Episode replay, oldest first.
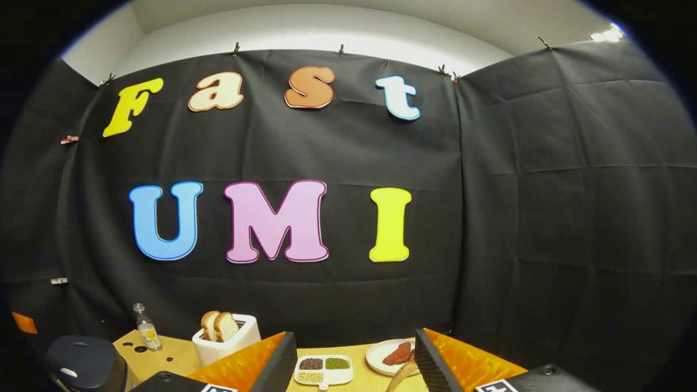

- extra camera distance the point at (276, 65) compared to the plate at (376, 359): 38.9 centimetres
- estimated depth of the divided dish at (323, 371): 48.8 centimetres
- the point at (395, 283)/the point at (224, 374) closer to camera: The point at (224, 374)
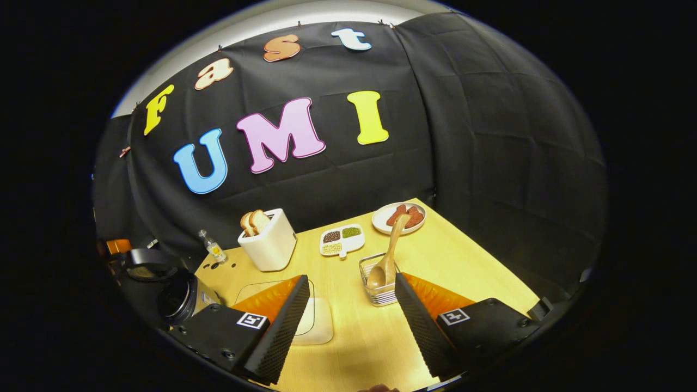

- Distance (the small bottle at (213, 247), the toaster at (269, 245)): 40.6 centimetres
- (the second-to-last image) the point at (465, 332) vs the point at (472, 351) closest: The point at (472, 351)
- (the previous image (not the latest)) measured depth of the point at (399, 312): 87.3 centimetres
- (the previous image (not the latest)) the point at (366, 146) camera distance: 97.0 centimetres
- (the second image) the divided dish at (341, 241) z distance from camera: 60.1 centimetres
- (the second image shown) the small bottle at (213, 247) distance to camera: 59.4 centimetres
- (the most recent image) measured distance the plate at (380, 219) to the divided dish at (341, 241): 17.7 centimetres
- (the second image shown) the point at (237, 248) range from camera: 75.2 centimetres
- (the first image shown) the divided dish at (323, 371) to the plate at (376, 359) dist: 16.0 centimetres
